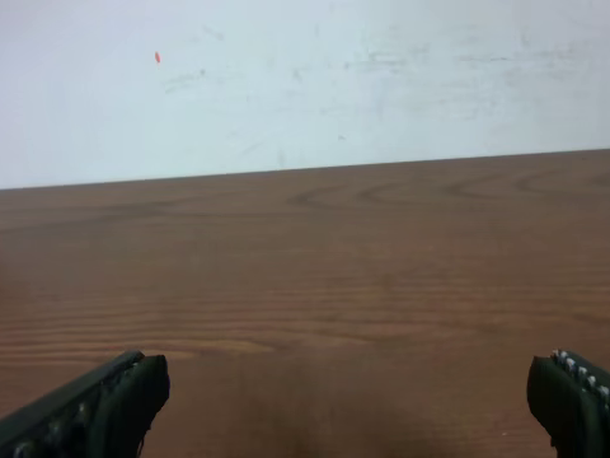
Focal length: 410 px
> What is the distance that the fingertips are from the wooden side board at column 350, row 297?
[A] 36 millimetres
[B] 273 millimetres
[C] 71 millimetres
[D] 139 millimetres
B
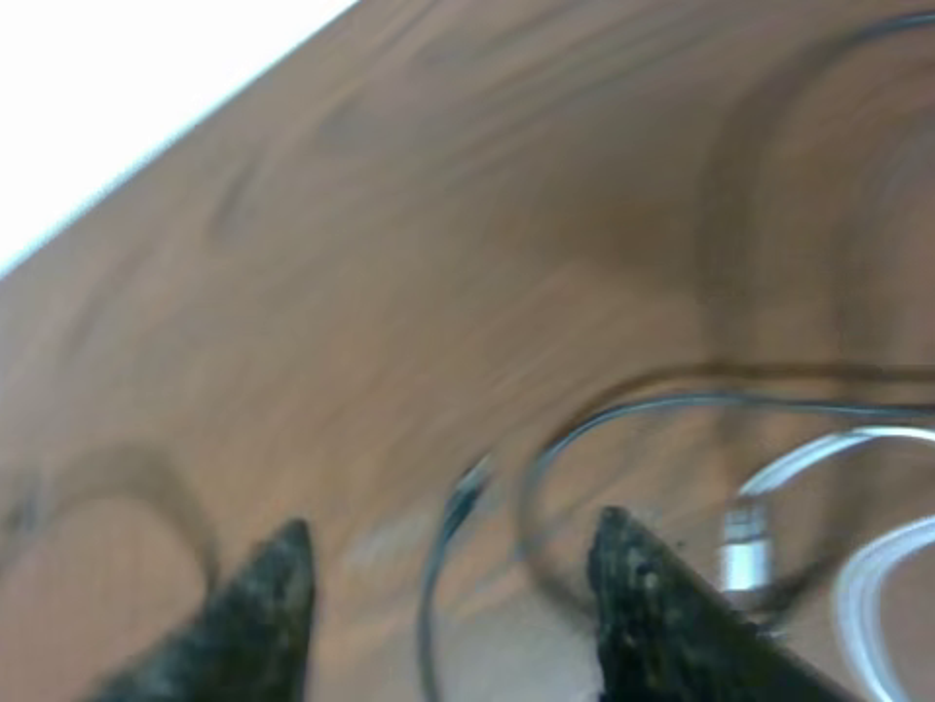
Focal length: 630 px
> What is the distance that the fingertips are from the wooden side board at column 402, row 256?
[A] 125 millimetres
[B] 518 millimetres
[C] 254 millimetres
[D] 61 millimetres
C
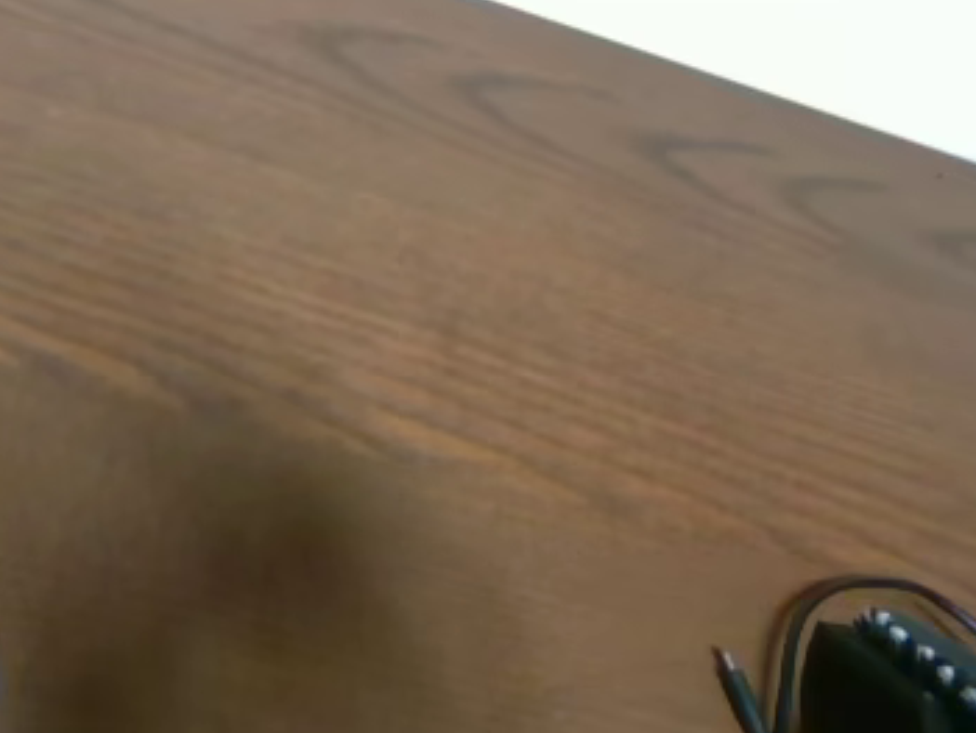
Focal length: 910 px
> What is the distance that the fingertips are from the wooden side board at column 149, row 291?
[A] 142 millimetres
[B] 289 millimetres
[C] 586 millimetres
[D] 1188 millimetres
B
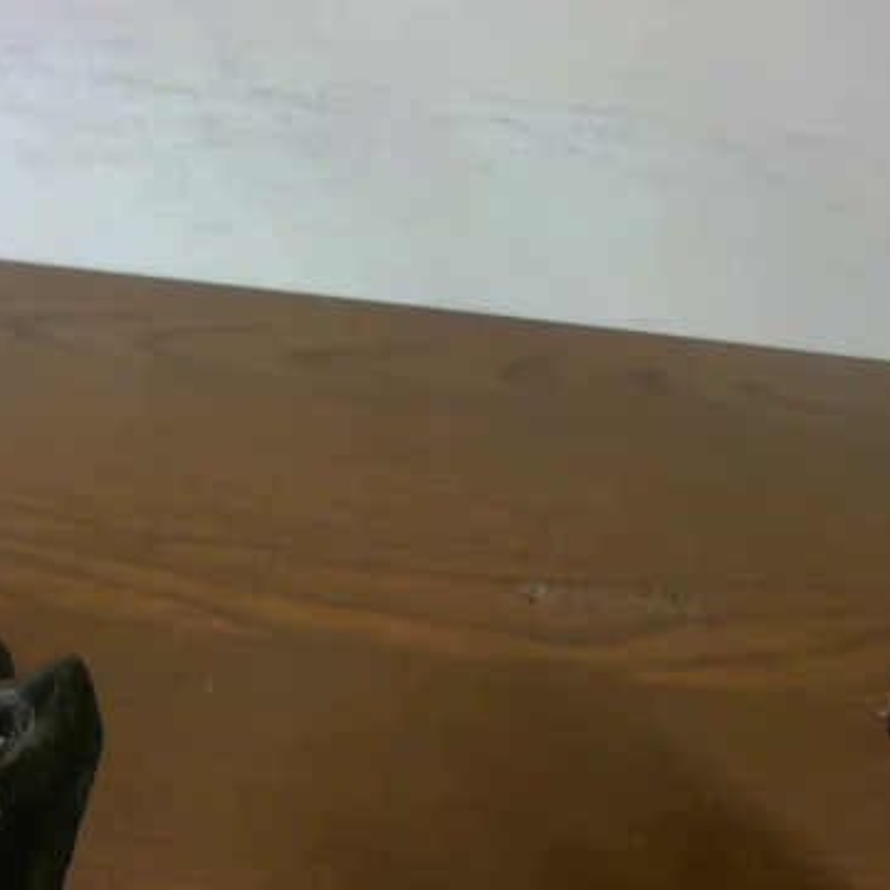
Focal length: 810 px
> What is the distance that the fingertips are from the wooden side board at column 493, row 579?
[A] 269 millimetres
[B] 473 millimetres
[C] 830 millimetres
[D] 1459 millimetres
A
